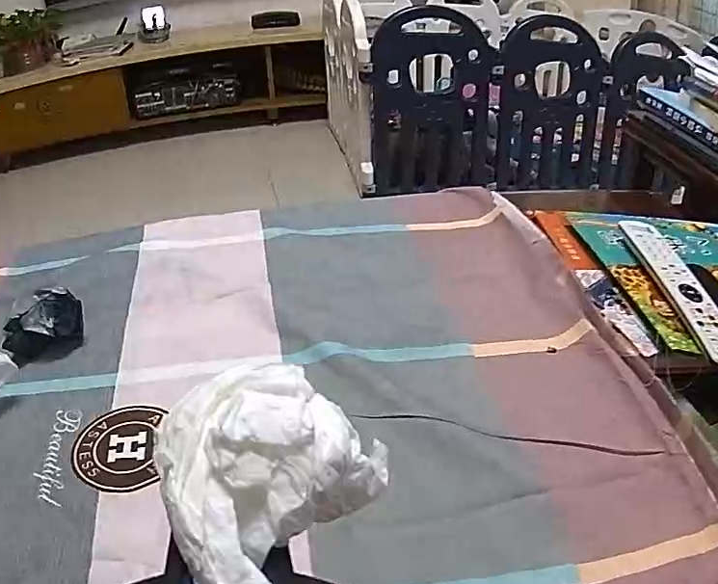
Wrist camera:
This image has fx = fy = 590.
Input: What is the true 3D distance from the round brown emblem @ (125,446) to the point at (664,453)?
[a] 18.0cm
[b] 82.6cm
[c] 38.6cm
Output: [c] 38.6cm
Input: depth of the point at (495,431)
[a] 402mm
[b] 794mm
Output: [a] 402mm
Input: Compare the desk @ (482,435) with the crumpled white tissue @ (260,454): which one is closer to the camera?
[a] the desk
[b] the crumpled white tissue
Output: [b] the crumpled white tissue
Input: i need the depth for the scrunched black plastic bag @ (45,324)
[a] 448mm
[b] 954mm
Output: [a] 448mm
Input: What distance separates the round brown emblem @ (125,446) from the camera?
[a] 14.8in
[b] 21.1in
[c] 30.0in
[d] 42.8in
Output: [a] 14.8in
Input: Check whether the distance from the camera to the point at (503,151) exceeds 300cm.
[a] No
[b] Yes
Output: [a] No
